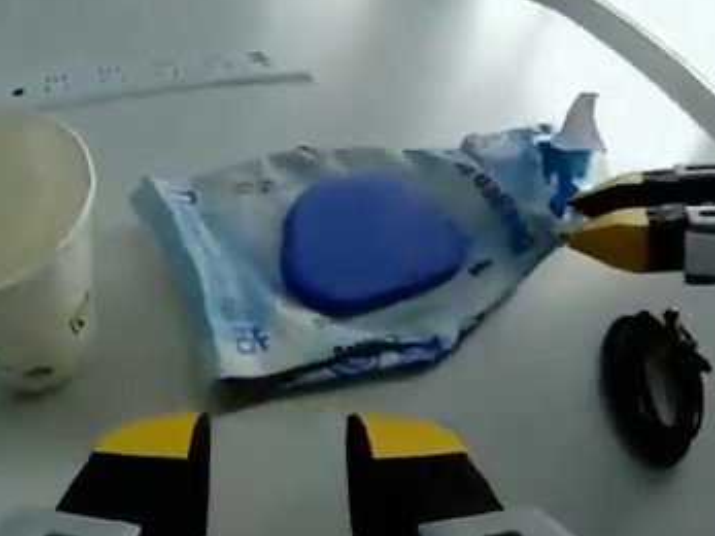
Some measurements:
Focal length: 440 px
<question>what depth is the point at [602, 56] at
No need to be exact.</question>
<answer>roughly 69 centimeters</answer>
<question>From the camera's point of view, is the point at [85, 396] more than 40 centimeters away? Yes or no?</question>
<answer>no</answer>
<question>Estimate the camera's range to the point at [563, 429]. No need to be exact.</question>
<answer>roughly 19 centimeters</answer>
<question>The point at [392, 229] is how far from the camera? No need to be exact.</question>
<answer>roughly 23 centimeters</answer>
